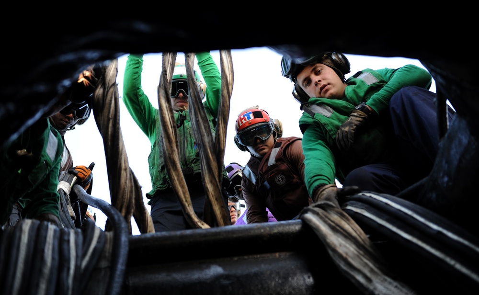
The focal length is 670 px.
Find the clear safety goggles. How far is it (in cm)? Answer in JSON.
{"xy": [255, 133], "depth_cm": 366.3}
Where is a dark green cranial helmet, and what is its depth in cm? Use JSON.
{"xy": [320, 58], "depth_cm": 297.5}
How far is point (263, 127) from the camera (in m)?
3.693
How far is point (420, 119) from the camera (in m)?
2.430
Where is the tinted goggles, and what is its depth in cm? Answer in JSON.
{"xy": [296, 65], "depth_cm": 296.9}
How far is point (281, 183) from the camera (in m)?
3.284
